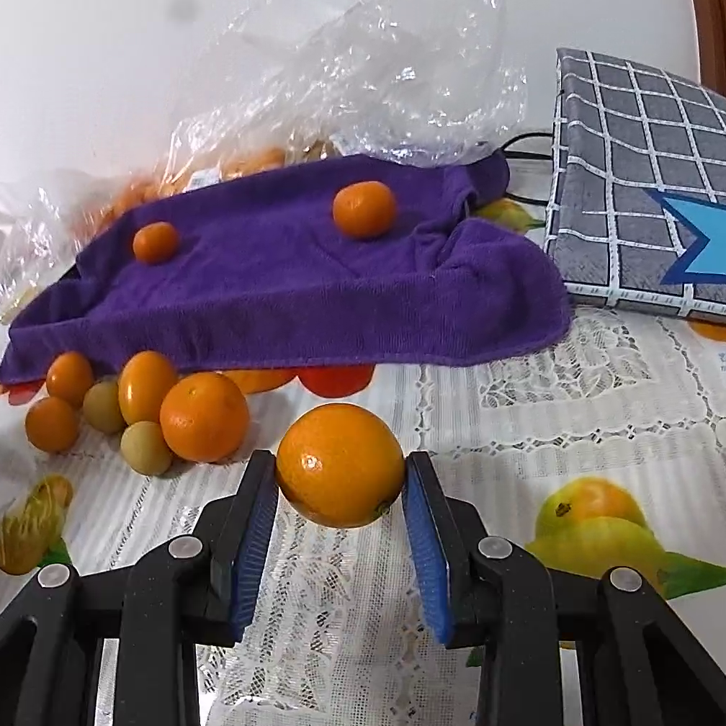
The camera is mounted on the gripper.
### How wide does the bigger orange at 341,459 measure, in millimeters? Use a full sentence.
Side to side, the width of the bigger orange at 341,459 is about 32 millimeters.

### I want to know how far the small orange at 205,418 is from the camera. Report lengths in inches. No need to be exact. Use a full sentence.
Looking through the camera, the small orange at 205,418 is about 7 inches away.

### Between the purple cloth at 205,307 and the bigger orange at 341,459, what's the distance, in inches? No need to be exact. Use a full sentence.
The vector from the purple cloth at 205,307 to the bigger orange at 341,459 has a length of 6 inches.

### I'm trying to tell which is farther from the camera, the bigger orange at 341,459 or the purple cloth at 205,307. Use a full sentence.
Given the bigger orange at 341,459 and the purple cloth at 205,307, the farther one from the lens is the purple cloth.

